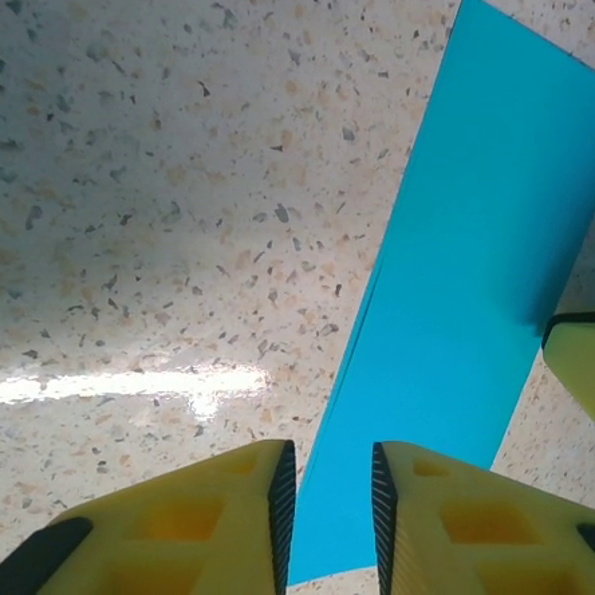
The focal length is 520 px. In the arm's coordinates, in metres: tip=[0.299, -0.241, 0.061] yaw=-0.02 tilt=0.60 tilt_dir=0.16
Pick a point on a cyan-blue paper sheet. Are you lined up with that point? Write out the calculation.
Cyan-blue paper sheet: at (524, 126)
Going straight down, the gripper lands at: (222, 347)
Gap right in the picture: about 0.105 m
Gap up in the picture: about 0.048 m
Picture right, in the arm's axes = (cos(yaw), sin(yaw)) = (cos(-0.02), sin(-0.02)) = (1.000, -0.020)
Picture up, in the arm's axes = (-sin(yaw), cos(yaw)) = (0.020, 1.000)
Move = gap right * picture right + gap up * picture up = 0.105 * (1.000, -0.020) + 0.048 * (0.020, 1.000) = (0.106, 0.046) m
Goal = tip + move = (0.299, -0.241) + (0.106, 0.046) = (0.405, -0.195) m
Length of the move = sqrt(0.106^2 + 0.046^2) = 0.116 m
Lined up (within 0.02 m)? 0.116 >= 0.02, so no
